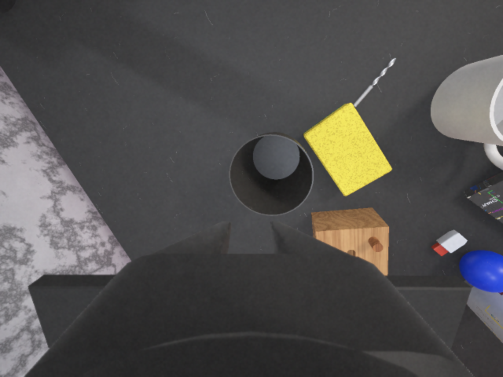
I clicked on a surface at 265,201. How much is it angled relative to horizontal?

~87 degrees

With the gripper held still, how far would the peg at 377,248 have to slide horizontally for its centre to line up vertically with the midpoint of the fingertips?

~6.7 inches

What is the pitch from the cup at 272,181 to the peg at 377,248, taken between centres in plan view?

~6.5 inches

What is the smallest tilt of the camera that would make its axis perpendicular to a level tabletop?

~21 degrees

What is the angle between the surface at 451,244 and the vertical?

~89 degrees

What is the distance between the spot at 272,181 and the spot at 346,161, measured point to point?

~4.2 inches

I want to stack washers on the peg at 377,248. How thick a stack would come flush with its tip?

~0.7 inches

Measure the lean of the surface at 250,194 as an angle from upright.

~3 degrees

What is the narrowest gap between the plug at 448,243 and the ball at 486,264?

~0.5 inches

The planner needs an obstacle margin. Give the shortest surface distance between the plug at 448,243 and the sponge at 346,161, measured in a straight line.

~5.8 inches

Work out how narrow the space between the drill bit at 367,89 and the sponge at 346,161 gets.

~0.2 inches

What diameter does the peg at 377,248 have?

~0.5 inches

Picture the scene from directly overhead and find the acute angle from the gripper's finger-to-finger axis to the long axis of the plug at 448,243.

~52 degrees

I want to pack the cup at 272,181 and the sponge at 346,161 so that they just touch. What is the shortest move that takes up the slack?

~0.4 inches

